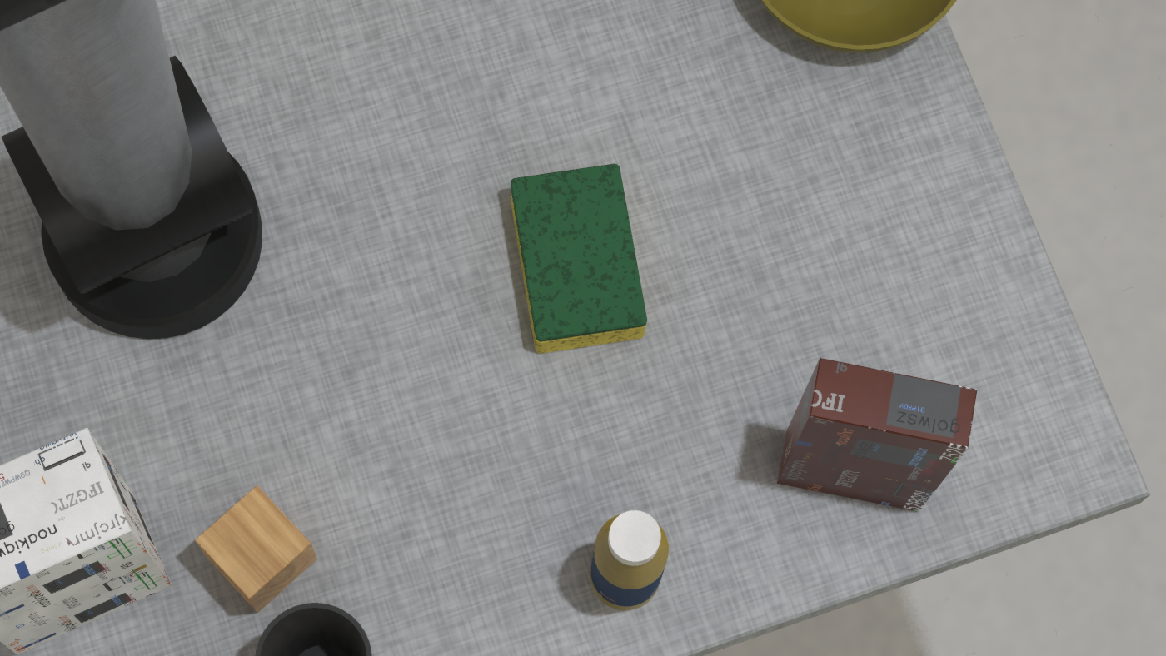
The spot at pixel [605, 564] lies at roughly 1.4 m from the camera.
The depth of the box near [875, 434] is 1.3 m.
Looking through the camera, the sponge near [578, 258] is about 1.5 m away.
Looking through the camera, the block near [256, 549] is about 1.4 m away.
The camera's distance to the spot at pixel [926, 297] comes out to 1.5 m.
Of the spot at pixel [631, 300] and the spot at pixel [87, 121], the one nearer the lens is the spot at pixel [87, 121].
From the lens, the bottle near [629, 560] is about 1.4 m away.
